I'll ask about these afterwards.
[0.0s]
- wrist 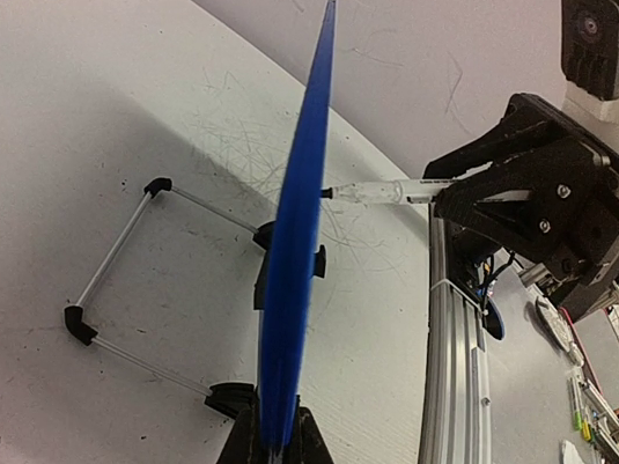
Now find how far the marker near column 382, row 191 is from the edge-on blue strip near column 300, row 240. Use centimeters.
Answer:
About 10.8 centimetres apart.
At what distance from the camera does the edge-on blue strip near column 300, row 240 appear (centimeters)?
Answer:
I'd estimate 5.4 centimetres.
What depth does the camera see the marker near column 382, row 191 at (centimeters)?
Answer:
Looks like 15.6 centimetres.
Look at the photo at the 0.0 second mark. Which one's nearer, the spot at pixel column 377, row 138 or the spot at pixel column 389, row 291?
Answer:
That's the spot at pixel column 389, row 291.
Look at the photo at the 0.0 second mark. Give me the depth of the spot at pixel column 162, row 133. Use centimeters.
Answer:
It's 36.4 centimetres away.
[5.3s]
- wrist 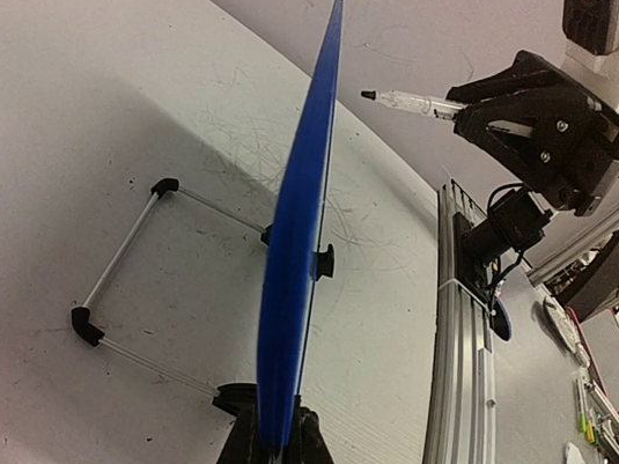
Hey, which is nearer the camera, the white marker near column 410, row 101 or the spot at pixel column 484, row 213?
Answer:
That's the white marker near column 410, row 101.
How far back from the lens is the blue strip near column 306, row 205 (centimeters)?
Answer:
Roughly 5.7 centimetres from the viewpoint.
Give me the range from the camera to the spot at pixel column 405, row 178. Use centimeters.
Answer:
The depth is 67.0 centimetres.
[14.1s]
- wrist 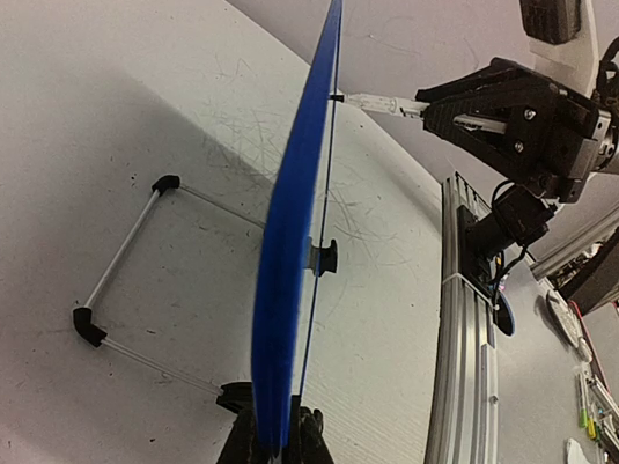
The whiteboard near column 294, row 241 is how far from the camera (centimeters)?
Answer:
About 5.3 centimetres from the camera.
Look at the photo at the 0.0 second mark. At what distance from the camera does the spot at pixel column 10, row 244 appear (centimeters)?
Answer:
Maybe 20.1 centimetres.
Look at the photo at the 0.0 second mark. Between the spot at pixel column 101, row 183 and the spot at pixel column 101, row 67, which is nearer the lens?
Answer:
The spot at pixel column 101, row 183 is closer to the camera.
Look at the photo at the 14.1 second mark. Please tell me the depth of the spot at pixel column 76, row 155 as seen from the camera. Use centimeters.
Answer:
It's roughly 26.6 centimetres from the lens.
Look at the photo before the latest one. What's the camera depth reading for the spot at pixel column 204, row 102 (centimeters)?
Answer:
That's 42.7 centimetres.
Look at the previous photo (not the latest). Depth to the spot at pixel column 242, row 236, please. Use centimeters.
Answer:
It's roughly 34.0 centimetres from the lens.
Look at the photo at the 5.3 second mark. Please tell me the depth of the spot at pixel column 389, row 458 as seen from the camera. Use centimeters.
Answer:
29.2 centimetres from the camera.
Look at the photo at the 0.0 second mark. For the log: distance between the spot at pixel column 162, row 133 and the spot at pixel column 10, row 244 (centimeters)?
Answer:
Roughly 20.1 centimetres.
